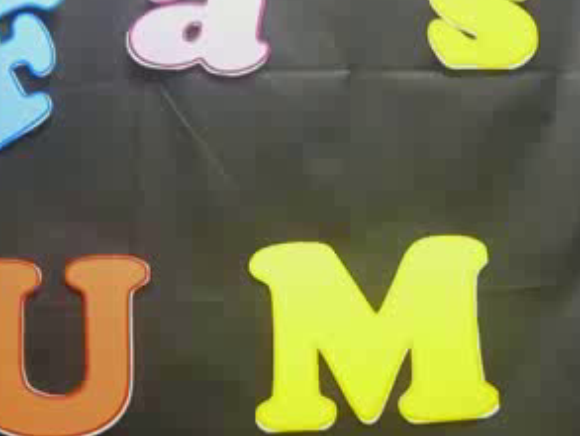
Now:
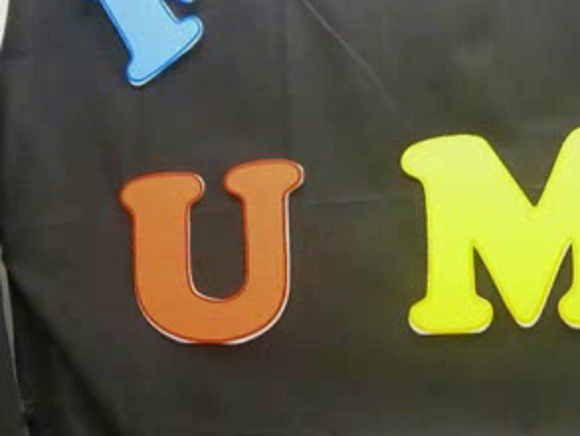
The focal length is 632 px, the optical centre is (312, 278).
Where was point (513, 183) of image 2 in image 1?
[357, 290]
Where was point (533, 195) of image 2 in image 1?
[375, 301]
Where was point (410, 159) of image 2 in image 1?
[258, 263]
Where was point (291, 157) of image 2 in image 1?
[137, 254]
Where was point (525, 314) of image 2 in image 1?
[367, 411]
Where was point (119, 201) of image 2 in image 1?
out of view
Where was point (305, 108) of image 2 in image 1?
[154, 203]
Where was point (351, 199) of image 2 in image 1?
[195, 299]
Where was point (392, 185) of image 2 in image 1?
[238, 287]
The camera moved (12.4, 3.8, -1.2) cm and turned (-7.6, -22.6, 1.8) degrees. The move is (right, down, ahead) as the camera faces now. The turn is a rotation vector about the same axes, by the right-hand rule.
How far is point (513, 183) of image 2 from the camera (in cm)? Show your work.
In image 1: (357, 290)
Lens distortion: too large to triangulate
Estimated depth: about 77.1 cm
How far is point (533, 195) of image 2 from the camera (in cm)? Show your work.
In image 1: (375, 301)
Lens distortion: too large to triangulate
Estimated depth: about 76.5 cm
